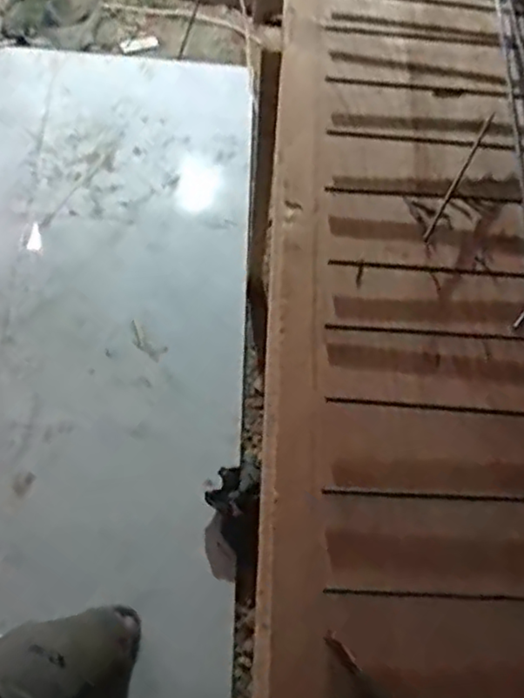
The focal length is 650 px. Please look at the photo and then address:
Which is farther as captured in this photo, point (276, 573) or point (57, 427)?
point (57, 427)

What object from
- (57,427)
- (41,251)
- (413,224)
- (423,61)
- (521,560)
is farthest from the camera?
(41,251)

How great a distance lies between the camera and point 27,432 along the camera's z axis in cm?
152.7

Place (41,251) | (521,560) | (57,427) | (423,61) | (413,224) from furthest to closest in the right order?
(41,251), (57,427), (423,61), (413,224), (521,560)

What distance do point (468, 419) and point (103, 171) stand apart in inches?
55.36

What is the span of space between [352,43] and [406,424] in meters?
0.687

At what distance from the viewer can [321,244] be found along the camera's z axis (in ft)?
3.061

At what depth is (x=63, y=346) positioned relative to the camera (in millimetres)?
1633

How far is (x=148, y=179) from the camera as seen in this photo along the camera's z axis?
6.228 ft

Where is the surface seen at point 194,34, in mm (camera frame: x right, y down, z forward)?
(-223, -1030, 2188)

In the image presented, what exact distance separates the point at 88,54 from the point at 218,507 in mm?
1435

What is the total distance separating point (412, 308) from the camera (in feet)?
3.014

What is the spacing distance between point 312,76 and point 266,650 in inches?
33.50

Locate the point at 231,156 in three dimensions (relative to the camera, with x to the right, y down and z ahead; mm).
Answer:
(-91, -559, 1927)

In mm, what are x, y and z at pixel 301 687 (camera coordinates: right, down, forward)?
(43, 371, 695)

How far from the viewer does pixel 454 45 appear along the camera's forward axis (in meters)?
1.117

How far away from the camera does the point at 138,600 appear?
54.41 inches

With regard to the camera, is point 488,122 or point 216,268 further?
point 216,268

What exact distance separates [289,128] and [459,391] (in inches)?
19.95

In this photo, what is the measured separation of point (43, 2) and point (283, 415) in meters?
1.932

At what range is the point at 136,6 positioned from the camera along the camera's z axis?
2298mm

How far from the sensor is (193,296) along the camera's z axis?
1.765 meters

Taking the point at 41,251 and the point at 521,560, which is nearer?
the point at 521,560
